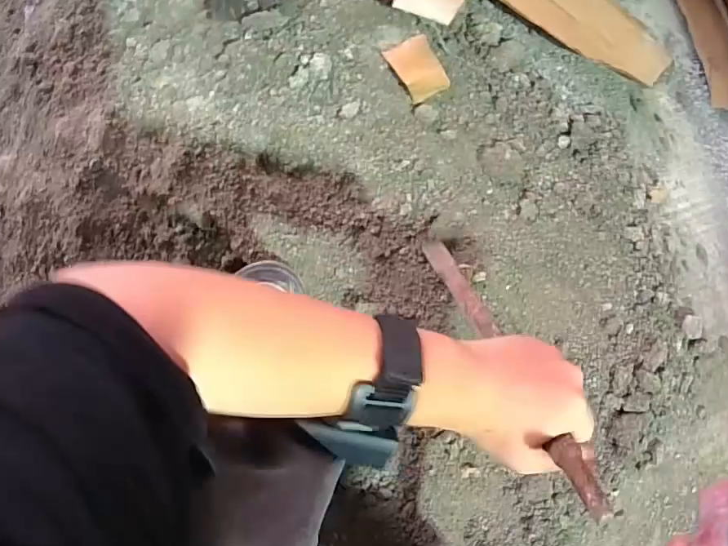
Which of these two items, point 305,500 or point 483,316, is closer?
point 305,500

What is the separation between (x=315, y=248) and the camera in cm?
55.1

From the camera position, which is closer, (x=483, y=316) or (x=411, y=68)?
(x=483, y=316)

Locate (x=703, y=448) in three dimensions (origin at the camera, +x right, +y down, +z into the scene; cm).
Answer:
(49.8, 24.7, 57.7)

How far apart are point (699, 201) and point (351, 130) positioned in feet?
1.475

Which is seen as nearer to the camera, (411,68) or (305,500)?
(305,500)

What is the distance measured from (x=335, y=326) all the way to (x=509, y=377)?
101 mm

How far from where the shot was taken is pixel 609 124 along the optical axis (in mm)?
530

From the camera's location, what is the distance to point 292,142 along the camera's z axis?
1.790 ft

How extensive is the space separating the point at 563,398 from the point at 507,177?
1.125 feet

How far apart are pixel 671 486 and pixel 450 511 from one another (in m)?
0.341

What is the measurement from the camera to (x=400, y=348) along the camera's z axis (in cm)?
26.1

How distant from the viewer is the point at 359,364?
25.2 cm

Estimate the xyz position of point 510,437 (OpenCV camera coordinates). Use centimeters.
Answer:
(8.5, 9.4, 27.0)

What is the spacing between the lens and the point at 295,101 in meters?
0.535

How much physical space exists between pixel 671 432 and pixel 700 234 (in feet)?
0.899

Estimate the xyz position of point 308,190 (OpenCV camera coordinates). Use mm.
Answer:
(-62, -93, 558)

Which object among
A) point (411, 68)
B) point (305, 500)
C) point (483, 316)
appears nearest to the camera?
point (305, 500)

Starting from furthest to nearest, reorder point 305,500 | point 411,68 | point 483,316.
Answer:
1. point 411,68
2. point 483,316
3. point 305,500

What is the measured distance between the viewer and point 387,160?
1.810 feet

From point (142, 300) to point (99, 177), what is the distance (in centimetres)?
40.2

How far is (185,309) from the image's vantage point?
220 millimetres

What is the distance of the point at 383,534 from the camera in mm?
590
